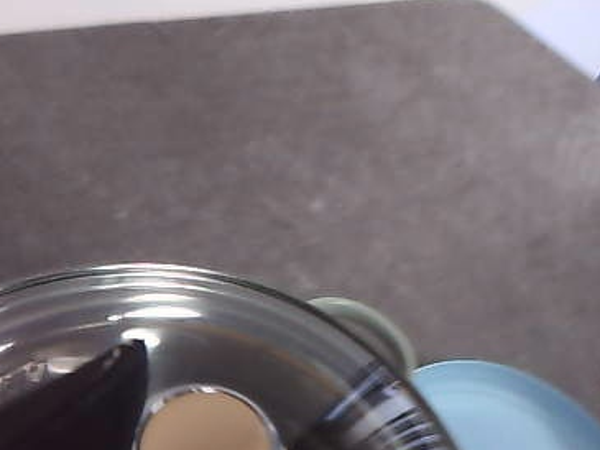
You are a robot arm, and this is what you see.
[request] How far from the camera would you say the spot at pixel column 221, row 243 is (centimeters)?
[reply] The depth is 56.3 centimeters.
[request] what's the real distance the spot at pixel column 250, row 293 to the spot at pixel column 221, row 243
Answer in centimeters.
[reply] I'd say 23.1 centimeters.
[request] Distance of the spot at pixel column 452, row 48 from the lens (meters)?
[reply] It's 0.917 meters away.
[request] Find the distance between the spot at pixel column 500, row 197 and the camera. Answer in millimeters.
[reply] I'd estimate 708 millimeters.
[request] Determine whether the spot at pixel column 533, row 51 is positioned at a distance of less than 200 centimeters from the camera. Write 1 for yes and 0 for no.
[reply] 1
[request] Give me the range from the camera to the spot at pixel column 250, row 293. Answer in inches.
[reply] Around 13.2 inches.
